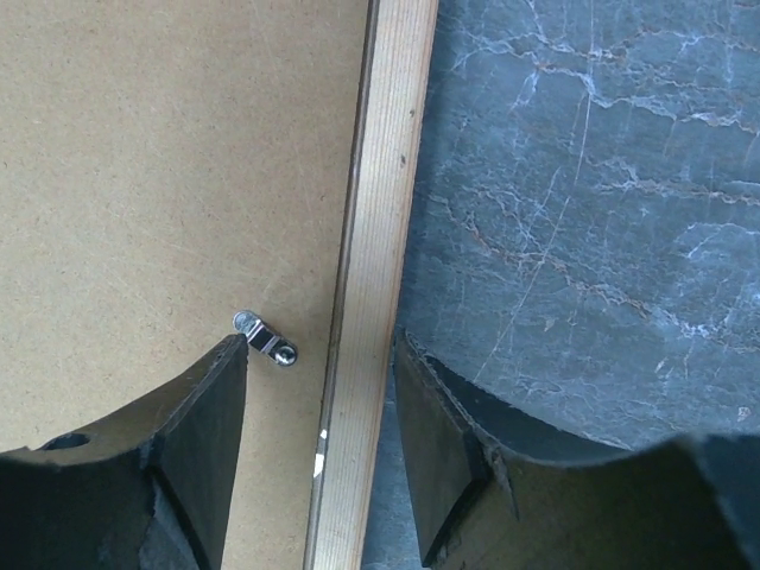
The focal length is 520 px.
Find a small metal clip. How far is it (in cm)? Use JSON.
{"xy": [277, 347], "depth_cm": 16.4}
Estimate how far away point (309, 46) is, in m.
0.149
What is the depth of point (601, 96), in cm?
15.0
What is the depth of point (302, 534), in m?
0.180
